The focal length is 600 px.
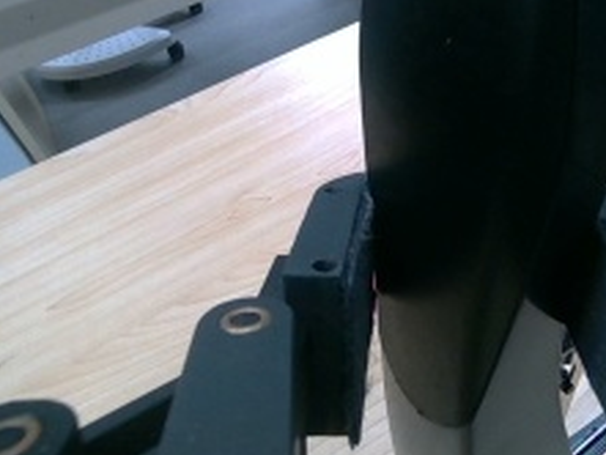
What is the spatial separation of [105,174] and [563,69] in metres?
0.48

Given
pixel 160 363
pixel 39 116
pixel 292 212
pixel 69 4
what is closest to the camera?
pixel 160 363

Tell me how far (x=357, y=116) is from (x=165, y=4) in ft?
3.81

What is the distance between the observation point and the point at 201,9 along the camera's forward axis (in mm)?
2162

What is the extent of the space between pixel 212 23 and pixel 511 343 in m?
2.13

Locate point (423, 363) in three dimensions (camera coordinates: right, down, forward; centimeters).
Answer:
(2.0, 2.2, 9.5)

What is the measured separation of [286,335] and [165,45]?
6.455ft

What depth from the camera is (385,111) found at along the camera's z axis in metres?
0.09

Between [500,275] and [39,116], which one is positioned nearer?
[500,275]

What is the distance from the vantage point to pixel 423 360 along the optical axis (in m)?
0.10

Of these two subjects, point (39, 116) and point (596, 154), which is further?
point (39, 116)

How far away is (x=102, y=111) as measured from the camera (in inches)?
71.24

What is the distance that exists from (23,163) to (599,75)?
153.3cm

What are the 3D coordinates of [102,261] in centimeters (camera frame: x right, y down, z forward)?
(-13.1, 2.2, 43.0)

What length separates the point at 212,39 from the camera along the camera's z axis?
1975mm

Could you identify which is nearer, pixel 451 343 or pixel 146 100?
pixel 451 343

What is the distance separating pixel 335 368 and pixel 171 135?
46.7 centimetres

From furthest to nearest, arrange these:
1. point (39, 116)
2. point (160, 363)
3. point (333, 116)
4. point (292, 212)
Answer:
point (39, 116) → point (333, 116) → point (292, 212) → point (160, 363)

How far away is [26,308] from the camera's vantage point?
417mm

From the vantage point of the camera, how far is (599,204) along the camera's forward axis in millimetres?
77

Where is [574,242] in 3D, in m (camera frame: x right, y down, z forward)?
(0.038, 0.002, 0.078)

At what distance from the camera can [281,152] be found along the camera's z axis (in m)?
0.47

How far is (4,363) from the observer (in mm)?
388
